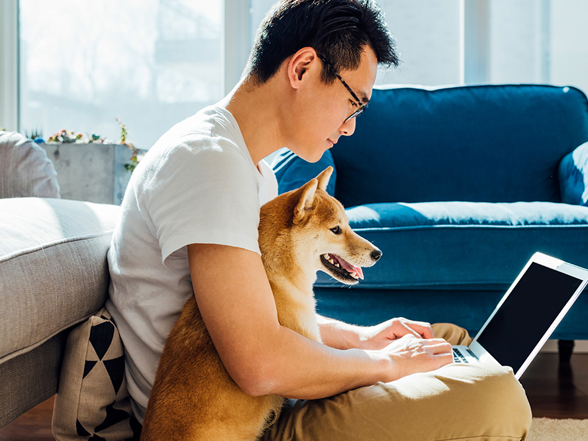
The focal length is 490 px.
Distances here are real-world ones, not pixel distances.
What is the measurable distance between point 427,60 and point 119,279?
2.72 m

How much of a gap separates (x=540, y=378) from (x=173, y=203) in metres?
1.89

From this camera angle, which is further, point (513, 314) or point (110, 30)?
point (110, 30)

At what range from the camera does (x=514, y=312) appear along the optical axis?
4.17 feet

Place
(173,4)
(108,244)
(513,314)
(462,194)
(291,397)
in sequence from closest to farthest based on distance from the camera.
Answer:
1. (291,397)
2. (108,244)
3. (513,314)
4. (462,194)
5. (173,4)

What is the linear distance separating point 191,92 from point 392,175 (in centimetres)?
152

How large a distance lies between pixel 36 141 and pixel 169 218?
2228mm

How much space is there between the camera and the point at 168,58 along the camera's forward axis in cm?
314

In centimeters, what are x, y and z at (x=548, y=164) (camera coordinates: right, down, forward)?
(114, -25, 235)

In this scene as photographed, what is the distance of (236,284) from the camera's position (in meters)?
0.69

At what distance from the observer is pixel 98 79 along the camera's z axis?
3138 mm

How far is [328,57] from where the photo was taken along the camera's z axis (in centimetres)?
88

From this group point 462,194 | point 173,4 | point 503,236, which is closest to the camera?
point 503,236

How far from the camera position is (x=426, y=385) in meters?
0.82

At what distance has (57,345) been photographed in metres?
0.89

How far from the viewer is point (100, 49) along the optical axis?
3.13 metres

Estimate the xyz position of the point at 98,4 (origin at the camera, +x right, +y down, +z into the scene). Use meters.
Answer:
(-1.29, -1.43, 3.12)

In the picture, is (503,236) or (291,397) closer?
(291,397)

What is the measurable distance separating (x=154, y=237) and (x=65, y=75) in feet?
9.46

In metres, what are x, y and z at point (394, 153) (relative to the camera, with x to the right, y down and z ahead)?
(0.46, -0.31, 2.35)

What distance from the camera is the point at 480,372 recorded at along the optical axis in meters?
0.83

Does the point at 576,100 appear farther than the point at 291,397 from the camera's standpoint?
Yes

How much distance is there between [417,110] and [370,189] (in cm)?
47
